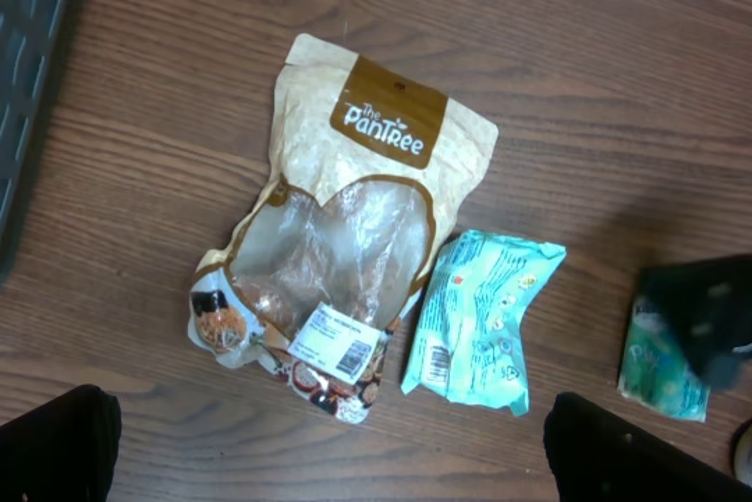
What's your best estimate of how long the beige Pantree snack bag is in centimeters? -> 21.4 cm end to end.
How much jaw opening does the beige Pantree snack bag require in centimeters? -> Just about 12.0 cm.
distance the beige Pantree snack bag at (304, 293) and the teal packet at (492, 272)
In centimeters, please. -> Roughly 12.0 cm.
